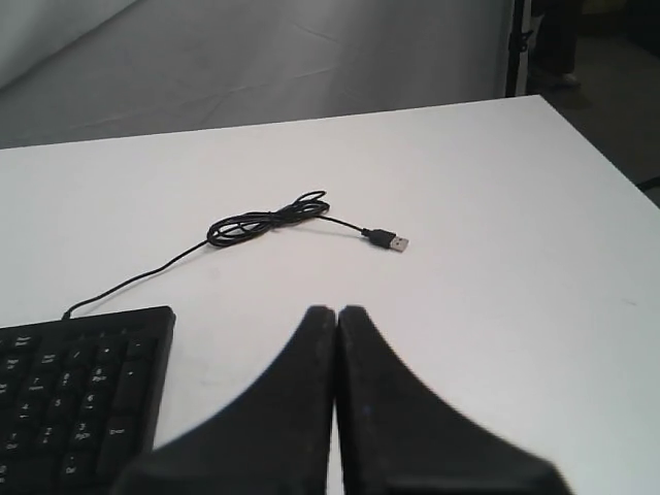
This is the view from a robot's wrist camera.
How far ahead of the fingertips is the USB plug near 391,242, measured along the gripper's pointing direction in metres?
0.298 m
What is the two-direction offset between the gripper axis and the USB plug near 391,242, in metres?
right: 0.055 m, down: 0.090 m
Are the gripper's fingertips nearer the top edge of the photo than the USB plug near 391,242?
no
